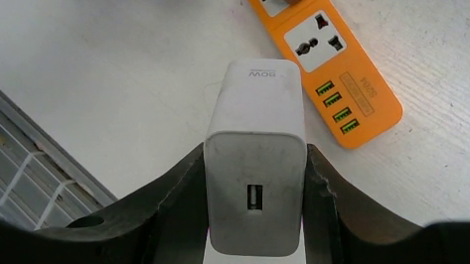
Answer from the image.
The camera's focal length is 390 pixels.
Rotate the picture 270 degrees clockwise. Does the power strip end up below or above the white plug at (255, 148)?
above
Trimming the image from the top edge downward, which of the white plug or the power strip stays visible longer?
the white plug
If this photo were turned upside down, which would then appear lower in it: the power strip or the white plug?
the power strip
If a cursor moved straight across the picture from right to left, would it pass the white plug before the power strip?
no
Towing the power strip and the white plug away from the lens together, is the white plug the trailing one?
yes
